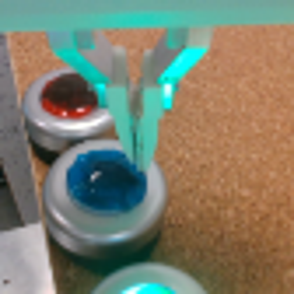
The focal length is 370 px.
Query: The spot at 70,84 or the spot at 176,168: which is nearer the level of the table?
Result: spot at 176,168
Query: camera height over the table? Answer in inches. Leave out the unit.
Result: 7.9
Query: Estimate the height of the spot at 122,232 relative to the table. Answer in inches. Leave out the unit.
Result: 1.3
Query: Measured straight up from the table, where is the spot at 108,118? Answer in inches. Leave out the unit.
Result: 1.4
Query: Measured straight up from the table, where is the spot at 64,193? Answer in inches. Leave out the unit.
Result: 1.5
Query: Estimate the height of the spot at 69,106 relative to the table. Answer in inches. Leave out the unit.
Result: 1.6
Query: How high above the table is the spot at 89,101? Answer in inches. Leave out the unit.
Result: 1.6
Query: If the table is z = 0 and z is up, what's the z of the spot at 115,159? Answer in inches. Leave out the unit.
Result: 1.7
